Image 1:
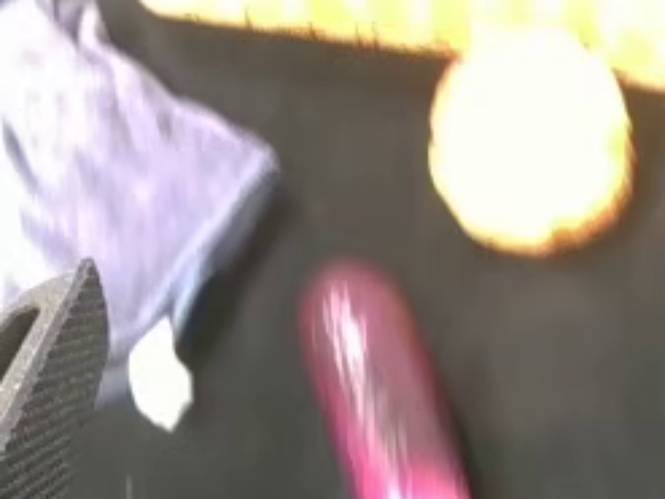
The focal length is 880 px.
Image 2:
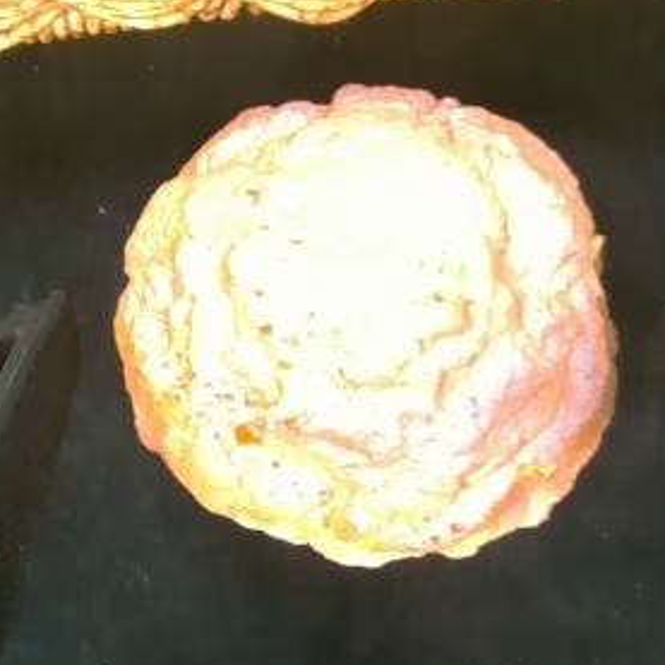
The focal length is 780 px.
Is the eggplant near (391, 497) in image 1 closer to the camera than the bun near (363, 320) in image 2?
no
